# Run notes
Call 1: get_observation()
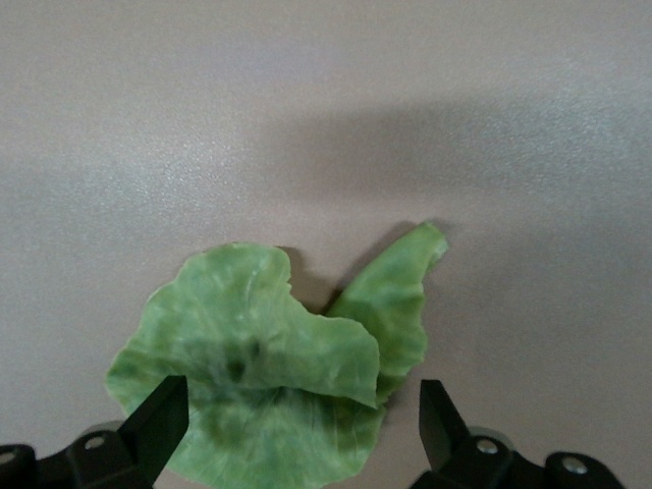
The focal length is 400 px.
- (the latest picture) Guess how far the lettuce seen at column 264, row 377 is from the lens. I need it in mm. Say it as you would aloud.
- one hundred fifty millimetres
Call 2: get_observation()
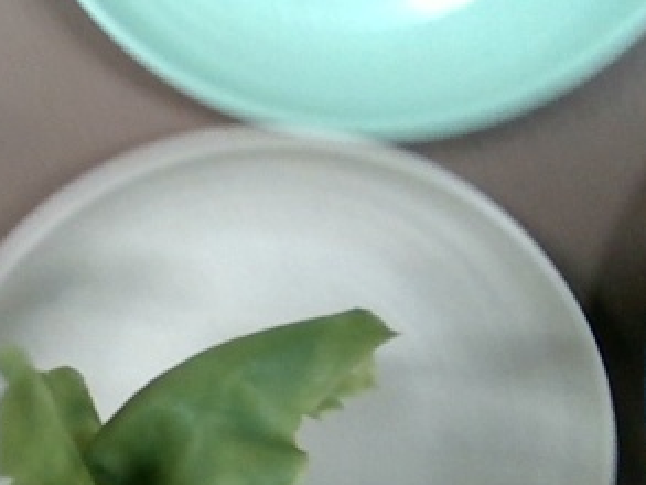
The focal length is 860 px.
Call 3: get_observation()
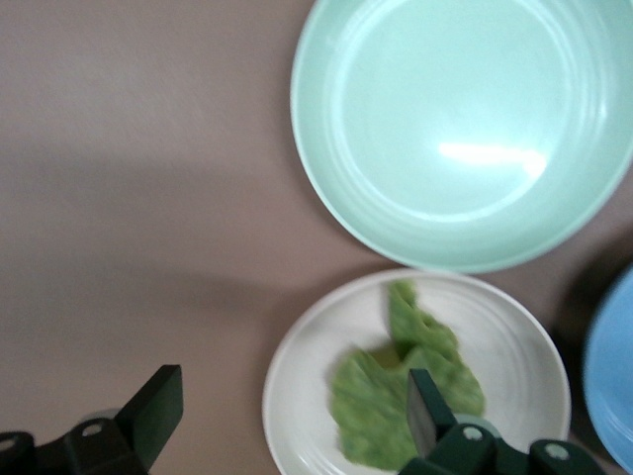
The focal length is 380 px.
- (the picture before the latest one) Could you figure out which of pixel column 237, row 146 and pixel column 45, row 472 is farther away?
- pixel column 237, row 146
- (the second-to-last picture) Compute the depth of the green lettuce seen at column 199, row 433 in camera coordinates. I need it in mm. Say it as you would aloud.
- one hundred forty-one millimetres
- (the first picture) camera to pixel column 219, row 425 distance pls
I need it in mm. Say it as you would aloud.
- one hundred sixty-four millimetres
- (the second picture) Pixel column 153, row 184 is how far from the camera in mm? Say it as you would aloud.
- two hundred thirty-three millimetres
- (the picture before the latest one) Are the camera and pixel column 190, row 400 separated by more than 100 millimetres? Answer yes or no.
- yes
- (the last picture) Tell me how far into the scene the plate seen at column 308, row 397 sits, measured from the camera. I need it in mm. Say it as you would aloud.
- two hundred sixty-four millimetres
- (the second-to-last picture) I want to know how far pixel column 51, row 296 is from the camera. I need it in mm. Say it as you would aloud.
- two hundred thirty-eight millimetres
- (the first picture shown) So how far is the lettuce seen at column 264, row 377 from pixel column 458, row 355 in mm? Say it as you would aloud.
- seventy-eight millimetres
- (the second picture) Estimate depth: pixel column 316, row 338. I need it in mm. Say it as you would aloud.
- one hundred forty-six millimetres
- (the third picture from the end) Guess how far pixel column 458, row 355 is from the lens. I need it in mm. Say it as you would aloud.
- one hundred fifty-nine millimetres
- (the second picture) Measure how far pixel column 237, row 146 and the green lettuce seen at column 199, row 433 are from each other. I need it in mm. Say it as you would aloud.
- one hundred seven millimetres
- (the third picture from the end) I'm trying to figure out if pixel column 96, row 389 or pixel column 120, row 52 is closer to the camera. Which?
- pixel column 120, row 52
